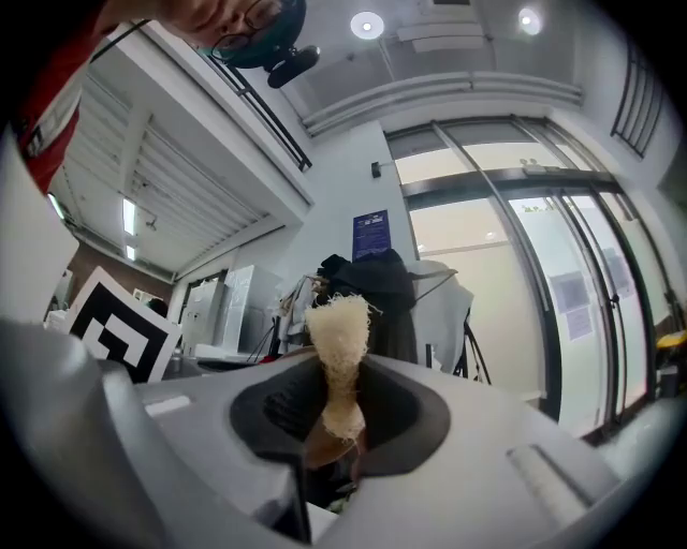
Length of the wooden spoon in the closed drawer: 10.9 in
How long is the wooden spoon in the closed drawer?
The wooden spoon in the closed drawer is 10.9 in long.

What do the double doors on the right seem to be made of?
They seem to be made of glass panels set in dark metal frames.

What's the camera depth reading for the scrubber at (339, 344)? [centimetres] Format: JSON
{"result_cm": 8.5}

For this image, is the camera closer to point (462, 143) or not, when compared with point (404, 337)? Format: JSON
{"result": false}

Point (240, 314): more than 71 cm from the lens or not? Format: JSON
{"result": true}

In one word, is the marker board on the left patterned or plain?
Patterned

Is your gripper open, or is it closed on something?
Closed on an object

